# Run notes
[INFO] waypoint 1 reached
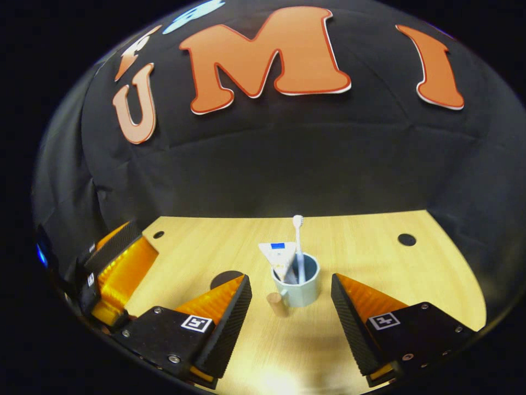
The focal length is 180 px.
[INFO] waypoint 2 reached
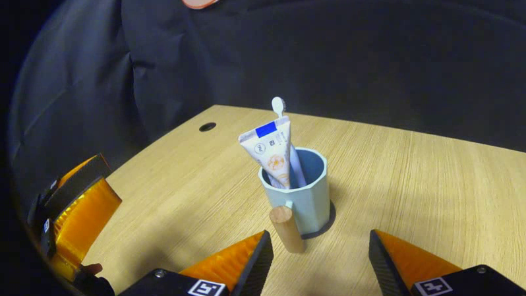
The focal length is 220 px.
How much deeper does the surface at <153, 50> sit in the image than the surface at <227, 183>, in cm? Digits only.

33.2

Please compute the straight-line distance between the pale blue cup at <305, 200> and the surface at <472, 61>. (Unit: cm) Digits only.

34.8

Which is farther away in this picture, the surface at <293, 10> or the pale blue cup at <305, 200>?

surface at <293, 10>

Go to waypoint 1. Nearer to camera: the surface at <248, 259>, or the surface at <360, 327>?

surface at <360, 327>

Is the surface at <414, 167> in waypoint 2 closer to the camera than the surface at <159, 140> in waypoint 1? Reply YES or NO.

YES

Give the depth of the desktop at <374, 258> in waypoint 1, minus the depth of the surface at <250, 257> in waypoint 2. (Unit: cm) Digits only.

22.0

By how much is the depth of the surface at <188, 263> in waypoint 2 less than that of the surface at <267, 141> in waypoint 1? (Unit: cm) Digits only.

15.3

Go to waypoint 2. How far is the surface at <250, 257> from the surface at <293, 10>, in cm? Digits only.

41.3

